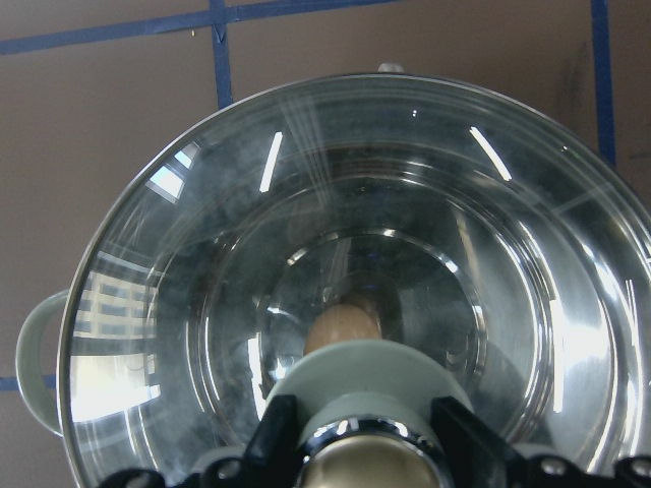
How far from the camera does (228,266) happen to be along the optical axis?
0.836 feet

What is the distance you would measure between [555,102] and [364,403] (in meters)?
0.24

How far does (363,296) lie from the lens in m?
0.27

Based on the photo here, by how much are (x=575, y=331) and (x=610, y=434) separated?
44 millimetres

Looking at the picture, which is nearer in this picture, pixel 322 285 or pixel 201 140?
pixel 201 140

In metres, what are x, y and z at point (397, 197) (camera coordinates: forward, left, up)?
(0.248, -0.035, 0.023)

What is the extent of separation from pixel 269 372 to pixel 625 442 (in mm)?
173

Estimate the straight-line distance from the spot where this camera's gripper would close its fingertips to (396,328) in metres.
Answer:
0.11

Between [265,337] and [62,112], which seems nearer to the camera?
[265,337]

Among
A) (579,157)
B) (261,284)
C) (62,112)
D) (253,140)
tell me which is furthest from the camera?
(62,112)

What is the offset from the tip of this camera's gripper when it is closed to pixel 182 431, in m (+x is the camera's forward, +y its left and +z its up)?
(0.068, 0.083, -0.033)

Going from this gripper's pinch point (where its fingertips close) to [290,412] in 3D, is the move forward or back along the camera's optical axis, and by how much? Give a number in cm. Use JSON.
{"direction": "back", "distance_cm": 2.4}

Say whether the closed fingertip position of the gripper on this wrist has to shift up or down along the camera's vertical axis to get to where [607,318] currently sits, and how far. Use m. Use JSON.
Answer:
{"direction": "up", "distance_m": 0.027}

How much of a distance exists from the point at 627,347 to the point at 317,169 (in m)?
0.15

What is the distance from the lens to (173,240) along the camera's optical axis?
0.22 m

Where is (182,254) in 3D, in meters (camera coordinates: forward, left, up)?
(0.232, 0.074, -0.007)

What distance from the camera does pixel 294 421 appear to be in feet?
0.44

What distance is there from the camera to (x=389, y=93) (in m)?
0.19

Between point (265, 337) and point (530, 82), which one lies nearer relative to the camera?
point (265, 337)

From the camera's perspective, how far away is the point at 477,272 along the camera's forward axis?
25.5 centimetres

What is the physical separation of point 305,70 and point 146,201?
154 millimetres

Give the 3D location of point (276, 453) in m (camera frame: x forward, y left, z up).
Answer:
(0.115, 0.014, -0.052)

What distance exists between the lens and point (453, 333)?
10.44 inches

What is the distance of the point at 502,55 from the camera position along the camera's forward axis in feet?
0.97

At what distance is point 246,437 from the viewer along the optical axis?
253 millimetres

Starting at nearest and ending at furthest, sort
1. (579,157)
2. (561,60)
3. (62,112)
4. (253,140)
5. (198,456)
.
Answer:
(579,157) < (253,140) < (198,456) < (561,60) < (62,112)

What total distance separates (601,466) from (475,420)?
105 mm
